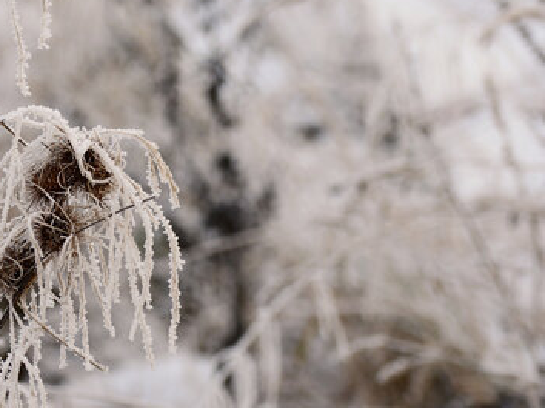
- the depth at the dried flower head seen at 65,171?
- Roughly 0.492 metres
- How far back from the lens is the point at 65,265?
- Roughly 0.498 metres
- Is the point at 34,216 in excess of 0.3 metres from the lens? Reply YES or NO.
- YES
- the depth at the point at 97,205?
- Roughly 0.493 metres
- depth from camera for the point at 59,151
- Roughly 0.490 metres
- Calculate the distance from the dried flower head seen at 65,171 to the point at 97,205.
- Roughly 0.020 metres
